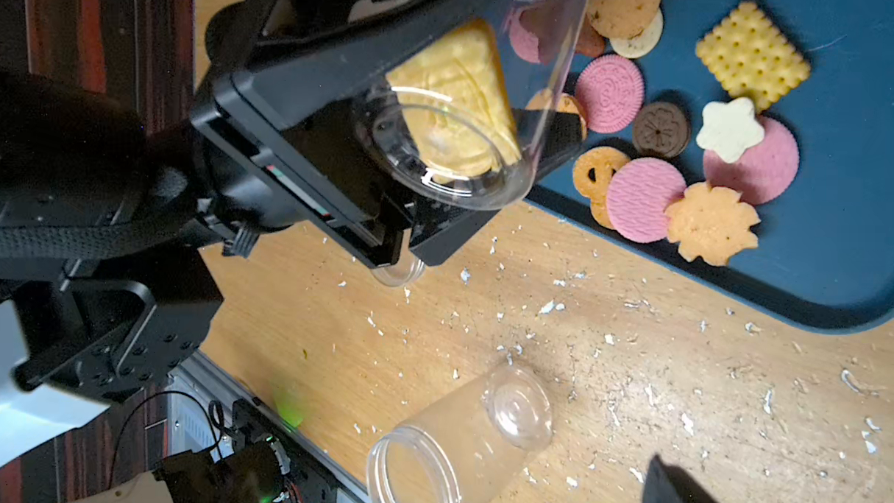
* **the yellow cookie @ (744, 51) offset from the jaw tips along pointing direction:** 0.193 meters
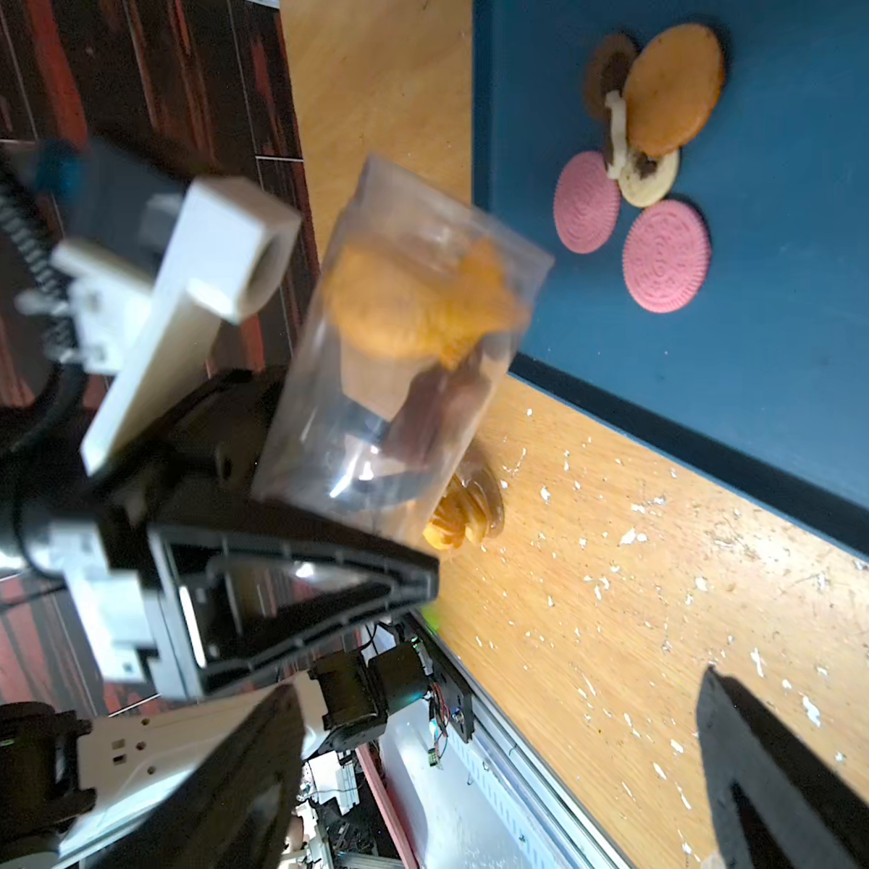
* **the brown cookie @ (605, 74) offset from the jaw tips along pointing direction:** 0.195 meters
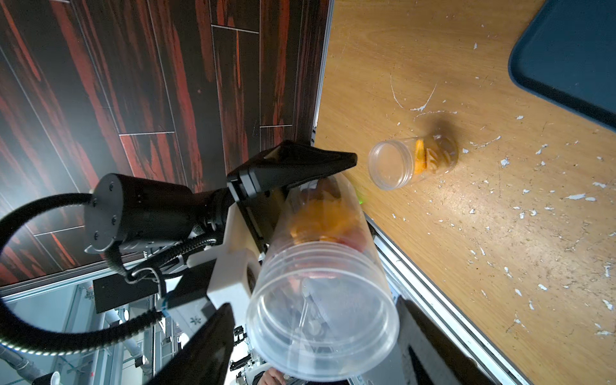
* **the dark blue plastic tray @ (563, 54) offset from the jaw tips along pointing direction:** 0.200 meters
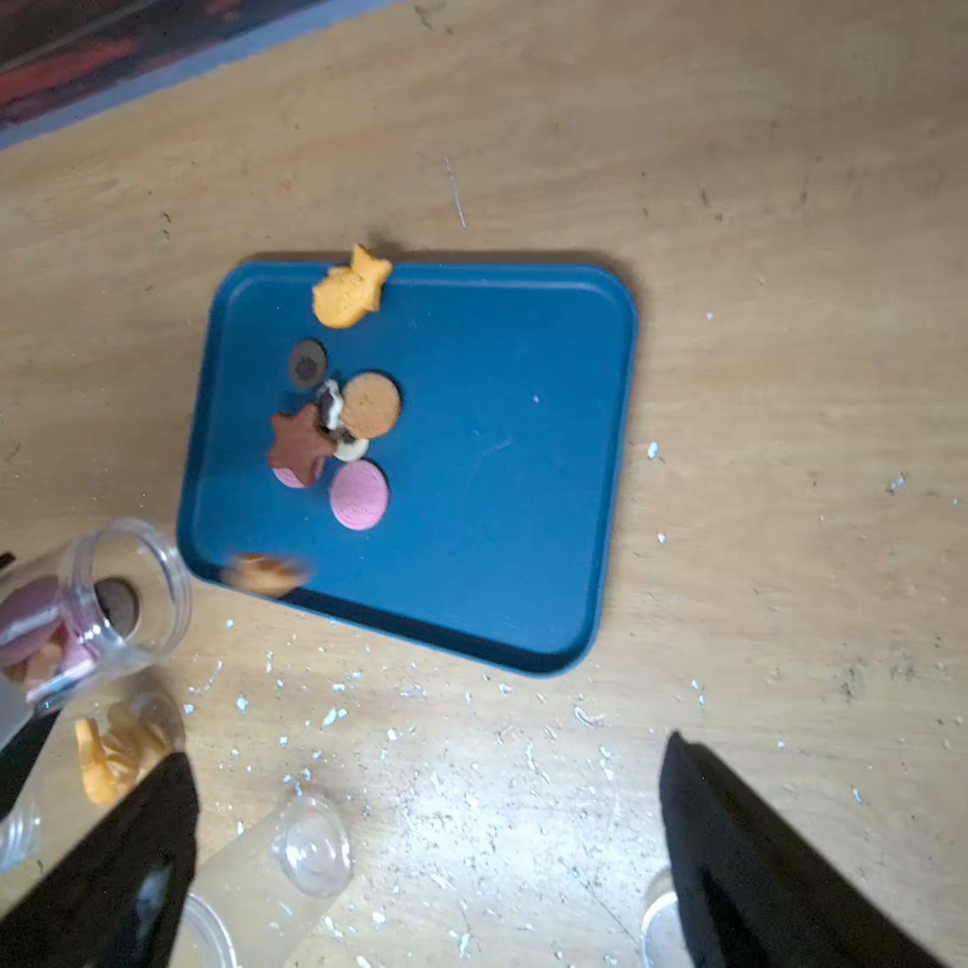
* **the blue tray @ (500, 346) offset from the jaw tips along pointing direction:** 0.278 meters
